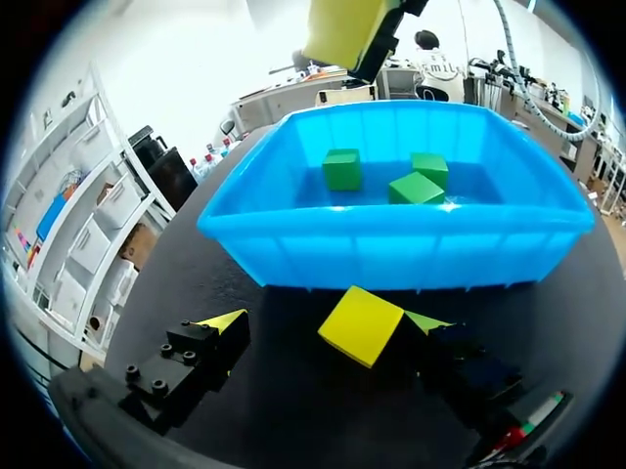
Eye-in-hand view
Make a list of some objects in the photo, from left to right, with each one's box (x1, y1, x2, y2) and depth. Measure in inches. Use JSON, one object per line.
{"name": "black coffee machine", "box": [129, 125, 198, 211], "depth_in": 41.9}
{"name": "plastic bottle", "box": [190, 158, 208, 184], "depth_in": 52.5}
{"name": "blue plastic bin", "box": [198, 101, 595, 290], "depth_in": 4.1}
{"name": "chair", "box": [220, 119, 237, 142], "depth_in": 65.8}
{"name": "chair", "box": [315, 85, 378, 107], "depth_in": 48.3}
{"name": "yellow cube", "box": [318, 286, 404, 367], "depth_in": 3.4}
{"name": "green cube", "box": [323, 149, 362, 191], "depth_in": 6.9}
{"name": "green cube", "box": [388, 172, 445, 204], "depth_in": 5.0}
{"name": "green cube", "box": [411, 152, 448, 191], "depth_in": 5.5}
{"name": "chair", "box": [414, 73, 465, 103], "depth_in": 44.8}

